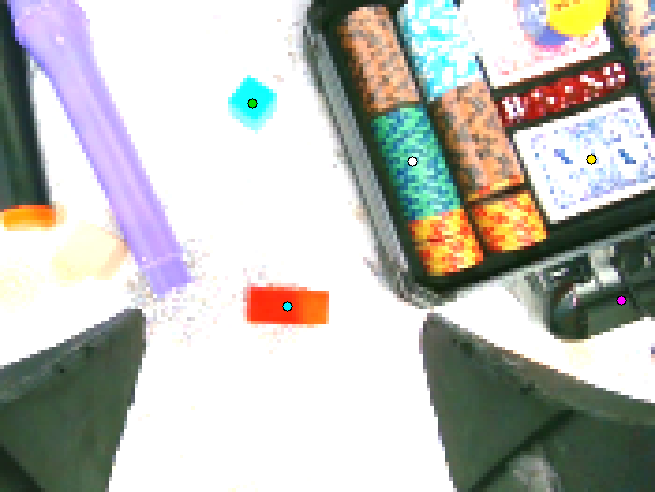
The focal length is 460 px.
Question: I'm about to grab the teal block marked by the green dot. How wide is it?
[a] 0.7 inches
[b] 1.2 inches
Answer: b

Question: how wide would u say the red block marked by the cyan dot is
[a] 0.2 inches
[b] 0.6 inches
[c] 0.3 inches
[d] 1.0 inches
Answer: d

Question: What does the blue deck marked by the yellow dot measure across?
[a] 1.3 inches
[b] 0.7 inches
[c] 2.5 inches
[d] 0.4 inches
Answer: c

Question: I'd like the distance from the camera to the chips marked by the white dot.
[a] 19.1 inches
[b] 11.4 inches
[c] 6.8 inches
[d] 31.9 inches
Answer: b

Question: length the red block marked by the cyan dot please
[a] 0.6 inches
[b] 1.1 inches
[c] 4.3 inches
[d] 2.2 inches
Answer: d

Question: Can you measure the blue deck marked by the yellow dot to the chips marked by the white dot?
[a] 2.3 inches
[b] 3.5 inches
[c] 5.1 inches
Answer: c

